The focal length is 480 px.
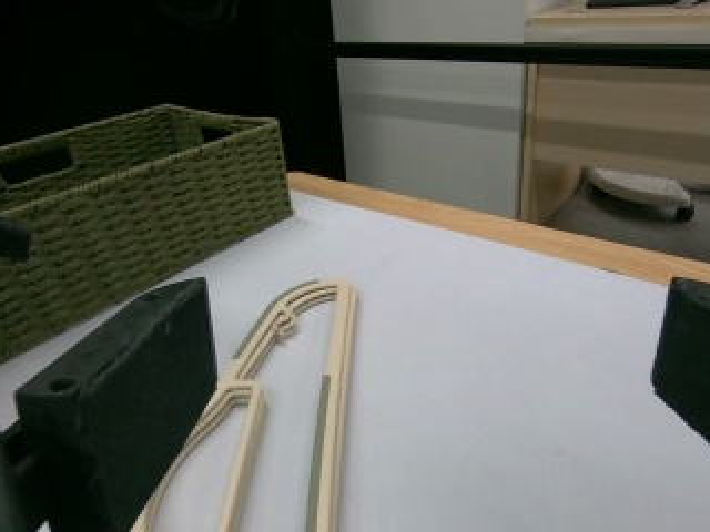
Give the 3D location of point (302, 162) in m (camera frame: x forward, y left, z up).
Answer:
(1.644, 0.173, 0.348)

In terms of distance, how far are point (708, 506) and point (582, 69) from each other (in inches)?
52.81

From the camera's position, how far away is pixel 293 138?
1.571 meters

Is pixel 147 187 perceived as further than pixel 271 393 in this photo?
Yes

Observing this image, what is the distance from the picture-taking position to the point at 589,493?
0.257m

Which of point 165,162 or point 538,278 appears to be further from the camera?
point 165,162

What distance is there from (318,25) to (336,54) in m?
0.172

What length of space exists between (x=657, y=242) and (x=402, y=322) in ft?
4.986

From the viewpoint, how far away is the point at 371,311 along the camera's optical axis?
0.429 m

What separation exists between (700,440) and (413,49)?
1.171 meters

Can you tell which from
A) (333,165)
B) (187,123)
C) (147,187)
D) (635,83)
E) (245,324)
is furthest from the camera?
(333,165)

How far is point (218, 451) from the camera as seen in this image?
12.57 inches

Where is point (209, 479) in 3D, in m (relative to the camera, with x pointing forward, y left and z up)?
(0.302, 0.089, -0.131)

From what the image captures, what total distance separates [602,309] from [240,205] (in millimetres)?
394

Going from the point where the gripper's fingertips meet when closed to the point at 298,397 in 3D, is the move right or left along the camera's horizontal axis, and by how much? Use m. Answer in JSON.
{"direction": "left", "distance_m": 0.057}

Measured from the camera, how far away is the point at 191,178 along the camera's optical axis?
51.1 cm

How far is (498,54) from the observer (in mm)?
1096

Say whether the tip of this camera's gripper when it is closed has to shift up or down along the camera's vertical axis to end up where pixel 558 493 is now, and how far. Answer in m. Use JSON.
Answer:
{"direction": "down", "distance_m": 0.121}

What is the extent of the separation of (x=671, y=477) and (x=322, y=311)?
285 millimetres

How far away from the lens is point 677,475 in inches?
10.16

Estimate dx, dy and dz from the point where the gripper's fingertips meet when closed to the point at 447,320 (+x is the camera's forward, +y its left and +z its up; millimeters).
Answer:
(294, -61, -40)

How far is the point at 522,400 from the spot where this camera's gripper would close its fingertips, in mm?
245

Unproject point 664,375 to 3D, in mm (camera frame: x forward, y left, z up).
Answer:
(89, -60, -21)

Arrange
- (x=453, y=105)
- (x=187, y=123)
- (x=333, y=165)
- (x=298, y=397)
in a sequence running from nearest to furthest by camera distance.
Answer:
(x=298, y=397) → (x=187, y=123) → (x=453, y=105) → (x=333, y=165)

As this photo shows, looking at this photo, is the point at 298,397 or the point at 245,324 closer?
the point at 298,397

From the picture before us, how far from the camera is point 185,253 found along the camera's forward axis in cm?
52.8

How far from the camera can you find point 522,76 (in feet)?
4.559
